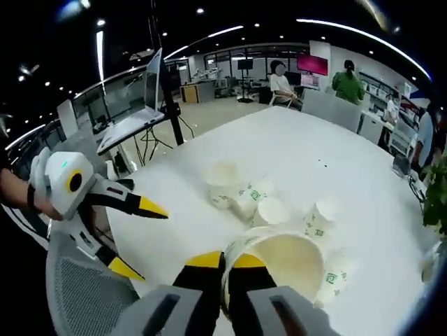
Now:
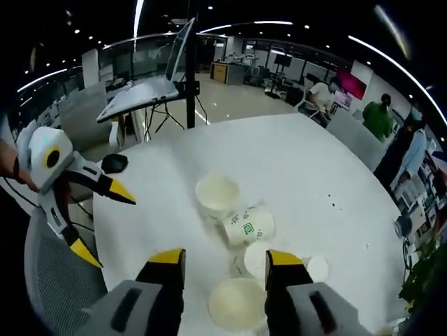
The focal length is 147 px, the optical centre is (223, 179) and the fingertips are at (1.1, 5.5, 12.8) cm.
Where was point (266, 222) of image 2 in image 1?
[269, 186]
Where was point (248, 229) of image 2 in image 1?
[255, 195]
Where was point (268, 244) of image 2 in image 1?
[276, 199]
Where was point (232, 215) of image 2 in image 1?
[239, 189]
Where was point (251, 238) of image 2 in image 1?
[259, 200]
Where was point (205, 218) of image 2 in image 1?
[217, 201]
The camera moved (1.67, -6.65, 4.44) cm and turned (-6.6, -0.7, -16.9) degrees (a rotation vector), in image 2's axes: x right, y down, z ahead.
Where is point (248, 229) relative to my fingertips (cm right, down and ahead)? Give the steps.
In image 1: (255, 195)
Lens distortion: small
With the camera's turn undone = (255, 195) rotated by (6.6, 0.7, 16.9) degrees = (253, 187)
Shift in y = 187 - 229 = -42 px
Pixels from centre = 187 - 179 = 8 px
Depth = (focal length × move down - pixels from centre × move ahead) / shift = (147 × (-6.65) - 8 × 4.44) / (-42) = (-977.55 - 35.52) / (-42) = -1013.07 / (-42) = 24.1 cm
Right of the camera ≈ 4.2 cm
Down from the camera ≈ 8.4 cm
Offset = (right, down, depth) - fingertips = (4.2, 8.4, 24.1) - (1.1, 5.5, 12.8) = (3.1, 2.9, 11.3) cm
Between the fingers? no
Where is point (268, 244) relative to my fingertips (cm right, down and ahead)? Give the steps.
In image 1: (276, 199)
Lens distortion: too large to triangulate
Depth ≈ 19.1 cm
Right of the camera ≈ 6.4 cm
Down from the camera ≈ 9.3 cm
Offset = (right, down, depth) - fingertips = (6.4, 9.3, 19.1) - (1.1, 5.5, 12.8) = (5.3, 3.8, 6.3) cm
Between the fingers? no
